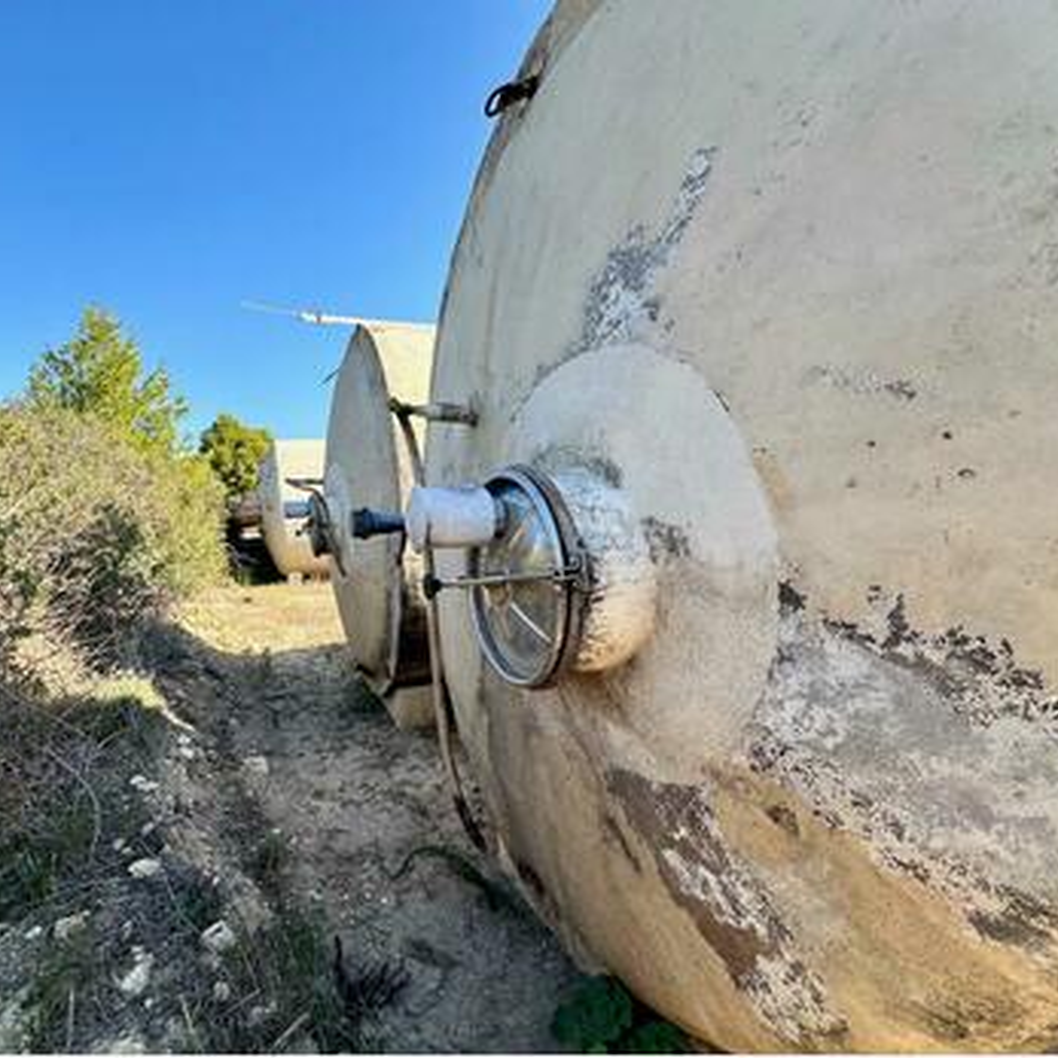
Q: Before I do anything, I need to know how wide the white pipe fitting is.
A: 0.11 m
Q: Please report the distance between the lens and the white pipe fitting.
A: 1.93 m
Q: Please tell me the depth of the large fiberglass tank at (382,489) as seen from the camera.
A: 4.40 m
